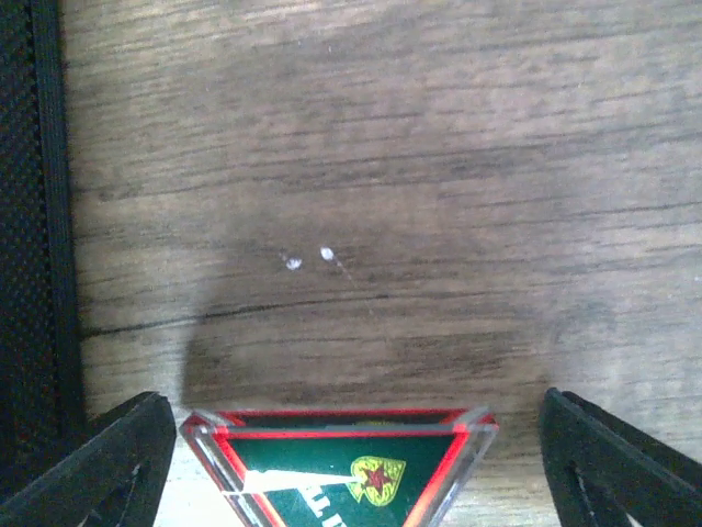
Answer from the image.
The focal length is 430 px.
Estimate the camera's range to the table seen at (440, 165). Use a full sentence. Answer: The camera depth at the table seen at (440, 165) is 93 millimeters.
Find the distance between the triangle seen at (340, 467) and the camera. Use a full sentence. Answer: The distance between the camera and the triangle seen at (340, 467) comes out to 97 millimeters.
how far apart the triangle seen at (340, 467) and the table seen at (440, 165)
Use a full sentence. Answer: The table seen at (440, 165) lies at a distance from the triangle seen at (340, 467) of about 71 millimeters.
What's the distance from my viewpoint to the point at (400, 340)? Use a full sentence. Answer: The camera sees the point at (400, 340) at a depth of 98 millimeters.
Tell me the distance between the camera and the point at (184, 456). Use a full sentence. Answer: The distance from the camera to the point at (184, 456) is 105 millimeters.
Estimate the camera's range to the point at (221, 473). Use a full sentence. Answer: Looking through the camera, the point at (221, 473) is about 100 millimeters away.
